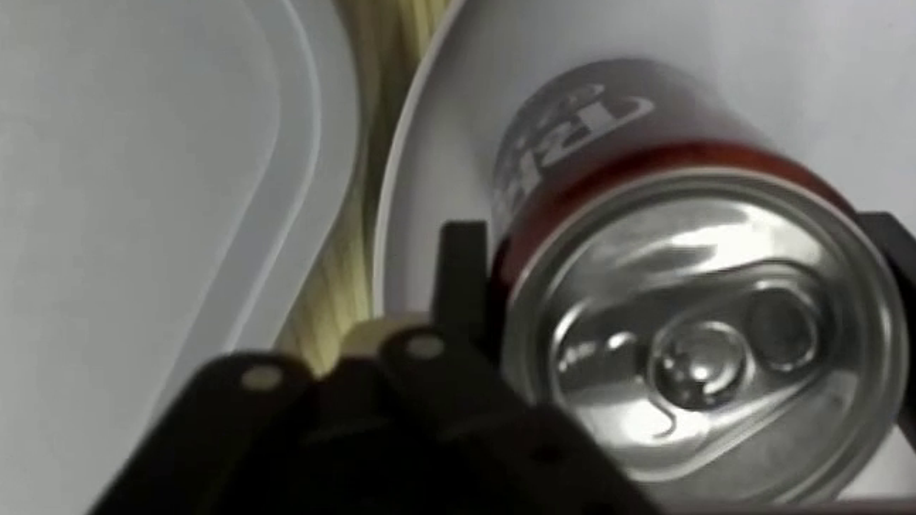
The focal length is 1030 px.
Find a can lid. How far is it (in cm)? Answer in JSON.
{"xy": [704, 321], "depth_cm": 14.1}
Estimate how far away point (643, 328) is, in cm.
14.2
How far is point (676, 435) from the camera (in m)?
0.144
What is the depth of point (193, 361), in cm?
24.3
